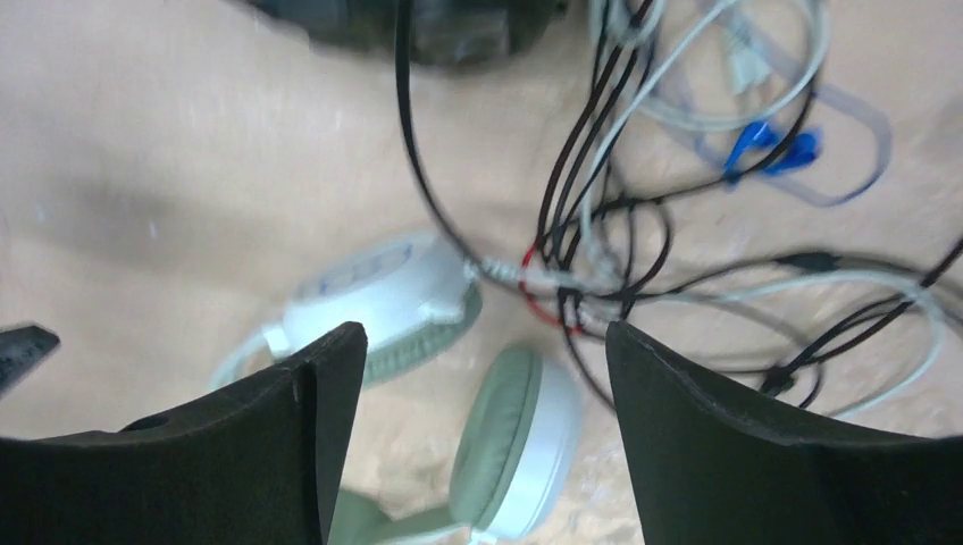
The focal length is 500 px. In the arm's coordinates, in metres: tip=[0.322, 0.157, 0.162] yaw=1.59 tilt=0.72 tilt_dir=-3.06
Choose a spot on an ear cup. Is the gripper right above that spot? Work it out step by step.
Ear cup: pixel (503, 409)
Going straight down, the gripper lands at: (502, 259)
Offset right in the picture ~ 0.003 m
Offset up in the picture ~ -0.069 m
Picture right, in the arm's axes = (cos(yaw), sin(yaw)) = (cos(1.59), sin(1.59)) = (-0.019, 1.000)
Picture up, in the arm's axes = (-sin(yaw), cos(yaw)) = (-1.000, -0.019)
Move = offset right * picture right + offset up * picture up = 0.003 * (-0.019, 1.000) + (-0.069) * (-1.000, -0.019) = (0.069, 0.004) m
New position = tip + move = (0.322, 0.157) + (0.069, 0.004) = (0.391, 0.161) m
Length of the move = sqrt(0.069**2 + 0.004**2) = 0.069 m
Lined up (within 0.02 m)? 0.069 >= 0.02, so no
